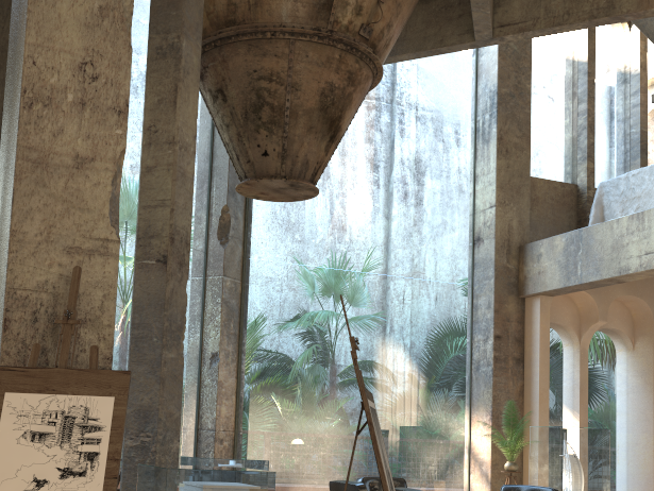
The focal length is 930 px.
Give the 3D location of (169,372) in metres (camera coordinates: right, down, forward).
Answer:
(-1.18, 0.95, 6.89)

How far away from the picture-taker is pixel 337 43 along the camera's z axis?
28.8ft

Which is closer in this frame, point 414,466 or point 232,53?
point 232,53

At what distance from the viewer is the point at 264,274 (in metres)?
51.8

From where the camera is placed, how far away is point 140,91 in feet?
155

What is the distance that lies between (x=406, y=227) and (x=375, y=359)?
8040 millimetres

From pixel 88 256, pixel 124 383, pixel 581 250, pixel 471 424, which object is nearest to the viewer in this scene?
pixel 124 383

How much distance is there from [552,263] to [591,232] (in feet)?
2.58

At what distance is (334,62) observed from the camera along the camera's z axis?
8834 mm

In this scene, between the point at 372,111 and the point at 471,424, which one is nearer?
the point at 471,424

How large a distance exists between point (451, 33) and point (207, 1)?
324 centimetres

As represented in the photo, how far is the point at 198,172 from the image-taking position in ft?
137

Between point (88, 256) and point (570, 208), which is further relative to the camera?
point (570, 208)

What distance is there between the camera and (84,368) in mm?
5187

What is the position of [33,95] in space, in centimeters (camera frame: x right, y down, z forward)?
(-168, -86, 535)

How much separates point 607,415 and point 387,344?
13.2m

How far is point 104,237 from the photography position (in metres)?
5.37

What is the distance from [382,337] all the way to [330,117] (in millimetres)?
46273

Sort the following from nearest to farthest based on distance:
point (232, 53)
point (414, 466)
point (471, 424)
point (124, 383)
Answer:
point (124, 383) < point (232, 53) < point (471, 424) < point (414, 466)

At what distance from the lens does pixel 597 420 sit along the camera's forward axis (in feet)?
176

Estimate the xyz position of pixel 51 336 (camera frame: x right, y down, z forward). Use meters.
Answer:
(-1.55, 0.51, 5.14)

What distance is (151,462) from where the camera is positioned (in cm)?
669

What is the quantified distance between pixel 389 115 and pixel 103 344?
53.1 meters
